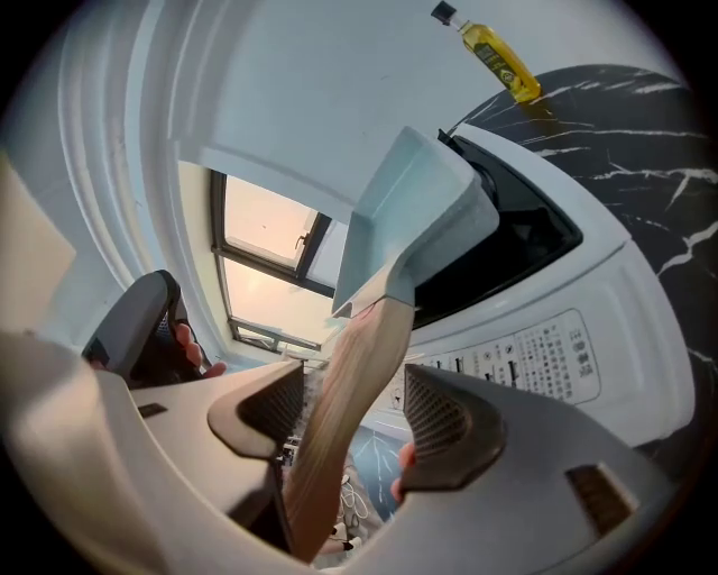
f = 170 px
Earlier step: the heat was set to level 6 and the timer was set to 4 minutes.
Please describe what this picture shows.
A wide-angle view shows a gripper holding a light blue pan with a wooden handle near a white appliance with a dark panel, with a bottle of yellow liquid on a black marbled surface and a window in the background.
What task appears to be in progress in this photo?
A gripper appears to be moving a light blue pan by its wooden handle.
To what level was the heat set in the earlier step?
Level 6
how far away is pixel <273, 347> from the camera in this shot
3375 millimeters
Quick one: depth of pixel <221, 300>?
2018 millimeters
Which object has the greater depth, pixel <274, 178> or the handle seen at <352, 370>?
Pixel <274, 178>
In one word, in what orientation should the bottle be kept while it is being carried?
Upright
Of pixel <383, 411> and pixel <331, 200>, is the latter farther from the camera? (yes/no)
Yes
